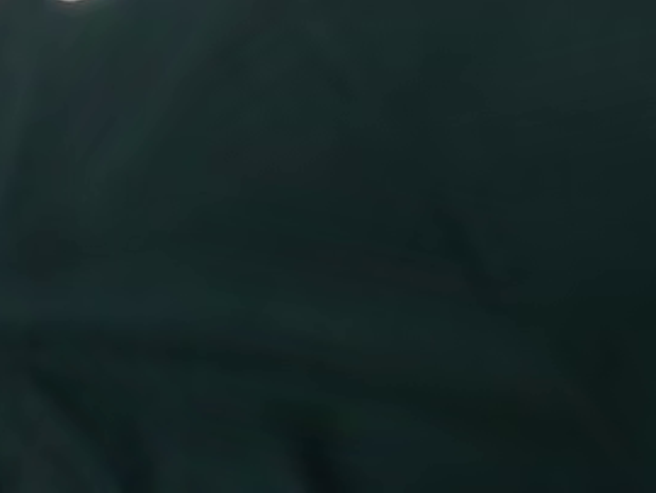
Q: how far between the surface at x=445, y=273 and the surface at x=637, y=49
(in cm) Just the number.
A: 5
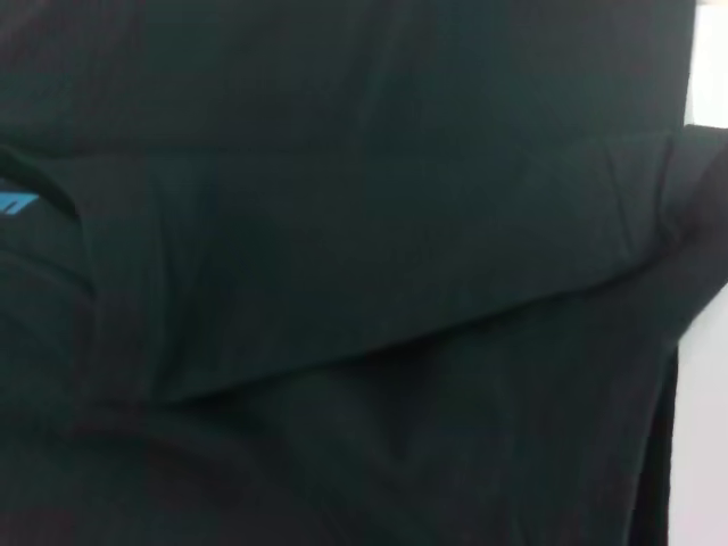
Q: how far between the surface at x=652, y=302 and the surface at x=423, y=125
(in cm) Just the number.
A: 11
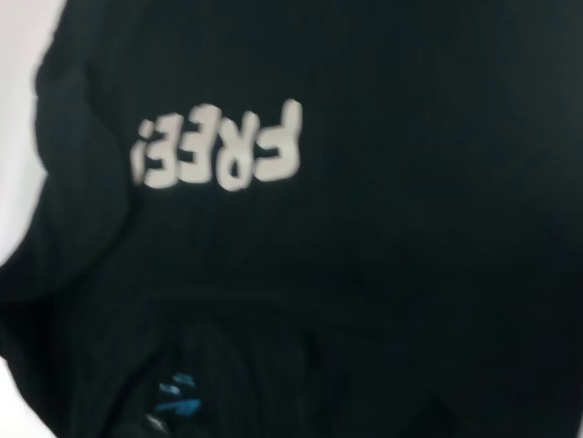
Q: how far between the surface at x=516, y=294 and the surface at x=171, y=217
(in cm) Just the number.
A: 25
